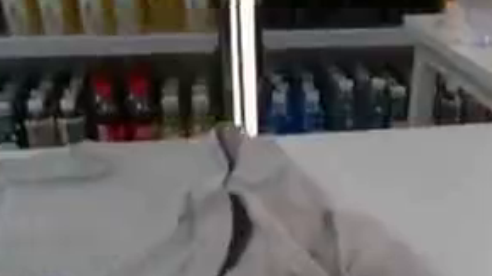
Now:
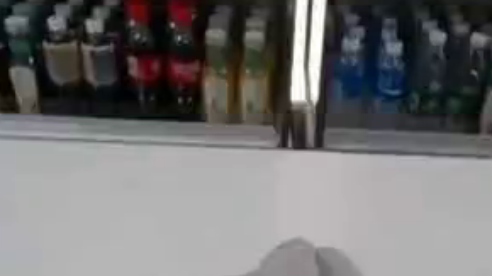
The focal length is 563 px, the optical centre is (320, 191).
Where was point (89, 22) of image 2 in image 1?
[62, 101]
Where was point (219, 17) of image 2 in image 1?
[170, 87]
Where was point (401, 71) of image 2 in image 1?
[321, 113]
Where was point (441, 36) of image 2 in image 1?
[349, 83]
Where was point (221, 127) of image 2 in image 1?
hidden
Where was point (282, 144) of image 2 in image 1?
hidden
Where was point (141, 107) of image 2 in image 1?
hidden
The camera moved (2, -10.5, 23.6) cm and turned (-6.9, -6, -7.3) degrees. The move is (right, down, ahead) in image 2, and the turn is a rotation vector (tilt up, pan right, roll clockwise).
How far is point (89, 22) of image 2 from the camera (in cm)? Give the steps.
Same point in image 1: (62, 101)
Lens distortion: small
Without the rotation = (62, 101) rotated by (6.9, 6, 7.3) degrees = (141, 7)
Parallax in x = 141 - 89 = 52 px
Pixels from centre = 141 - 320 = -179 px
Depth = (focal length * move right - pixels from centre * move ahead) / parallax = (563 * 2 - (-179) * 23.6) / 52 = (1126 - (-4224.4)) / 52 = 5350.4 / 52 = 102.9 cm
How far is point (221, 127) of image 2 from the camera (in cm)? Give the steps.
Same point in image 1: hidden, so can't triangulate
Estimated depth: about 110.5 cm
